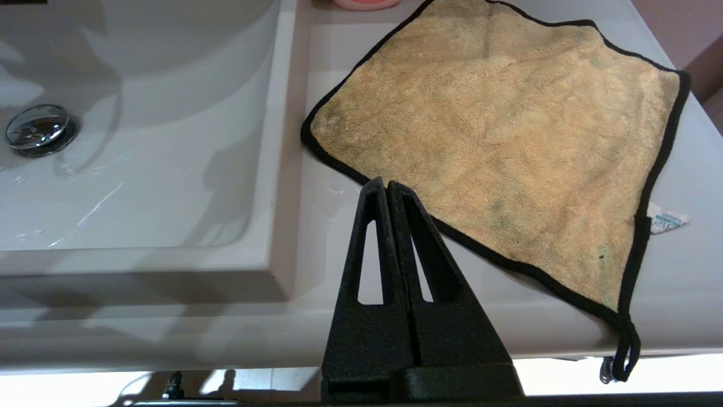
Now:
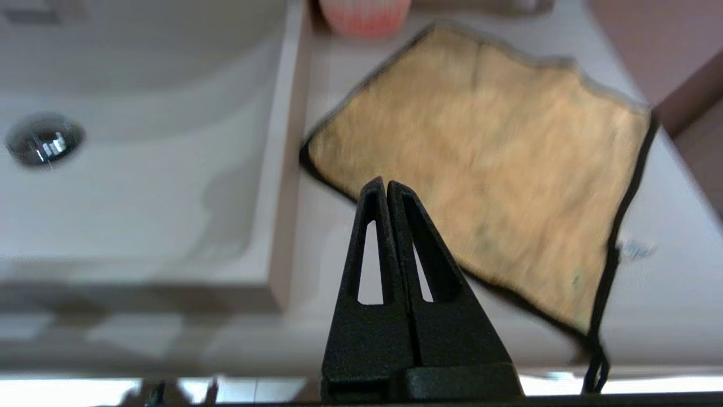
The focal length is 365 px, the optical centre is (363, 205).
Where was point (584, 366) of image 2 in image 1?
[611, 348]
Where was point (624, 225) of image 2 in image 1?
[654, 195]
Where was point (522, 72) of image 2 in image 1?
[537, 36]
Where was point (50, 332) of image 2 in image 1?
[50, 325]
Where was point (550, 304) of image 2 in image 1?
[573, 283]
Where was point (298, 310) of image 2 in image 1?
[304, 296]
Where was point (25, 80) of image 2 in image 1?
[18, 68]
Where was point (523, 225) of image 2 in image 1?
[543, 199]
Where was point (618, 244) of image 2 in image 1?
[647, 216]
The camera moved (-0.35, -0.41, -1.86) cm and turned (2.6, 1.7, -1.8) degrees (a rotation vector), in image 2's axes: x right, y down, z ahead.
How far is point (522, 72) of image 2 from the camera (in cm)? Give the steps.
In image 1: (537, 36)
Lens distortion: small
With the camera's turn undone = (537, 36) rotated by (-2.6, -1.7, 1.8) degrees = (525, 63)
Shift in y = 63 − 72 = -9 px, too small to triangulate
Estimated depth ≈ 40.9 cm
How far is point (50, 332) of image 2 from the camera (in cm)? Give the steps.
In image 1: (50, 325)
Lens distortion: small
With the camera's turn undone = (50, 325) rotated by (-2.6, -1.7, 1.8) degrees = (21, 337)
Shift in x = 21 − 50 = -29 px
Pixels from centre = 21 − 363 = -342 px
Depth = (focal length × move right − pixels from centre × move ahead) / shift = (365 × (-0.35) − (-342) × (-1.86)) / (-29) = (-127.75 − 636.12) / (-29) = -763.87 / (-29) = 26.3 cm
